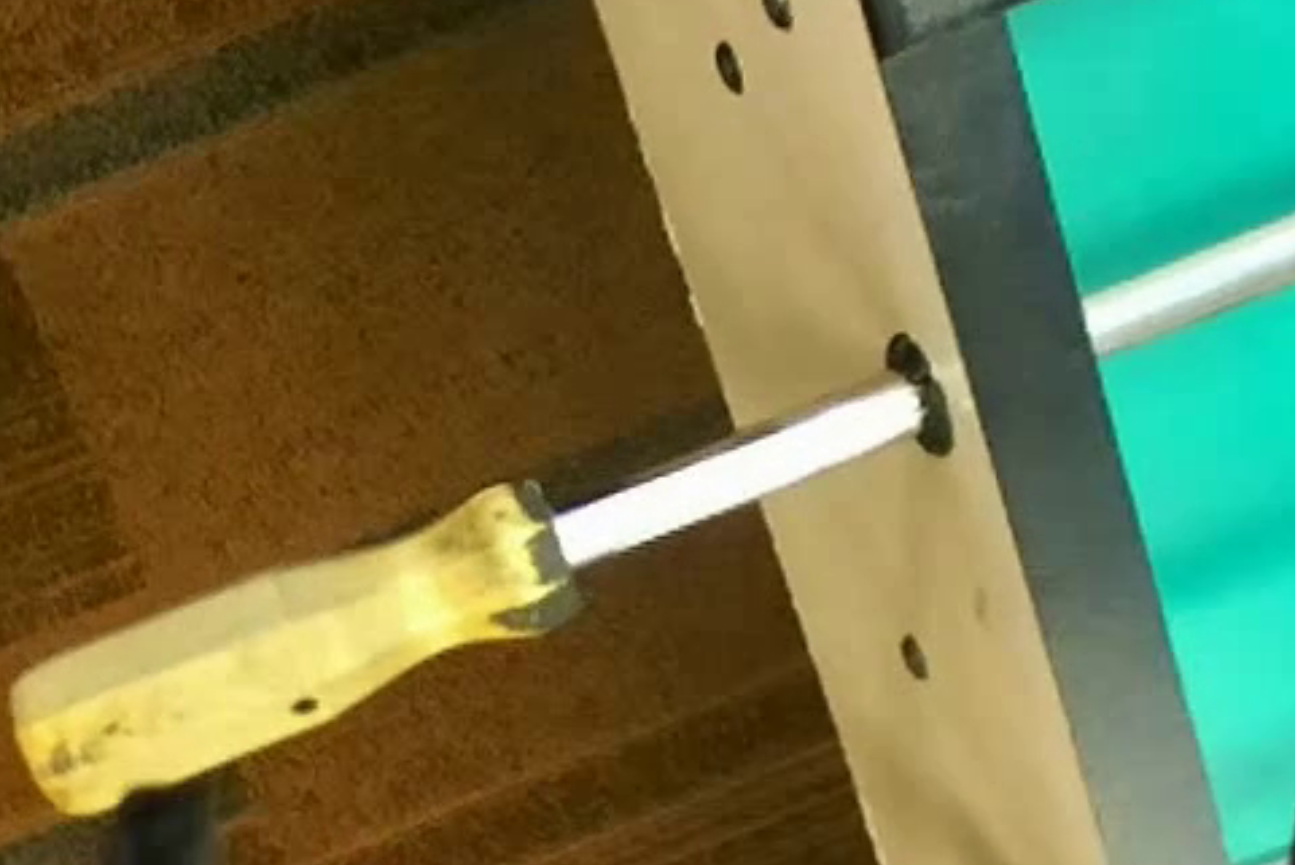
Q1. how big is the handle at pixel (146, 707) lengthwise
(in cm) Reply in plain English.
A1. Probably 11.7 cm.

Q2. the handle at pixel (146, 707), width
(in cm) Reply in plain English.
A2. Just about 3.3 cm.

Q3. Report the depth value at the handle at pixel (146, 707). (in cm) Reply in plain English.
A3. About 40.2 cm.

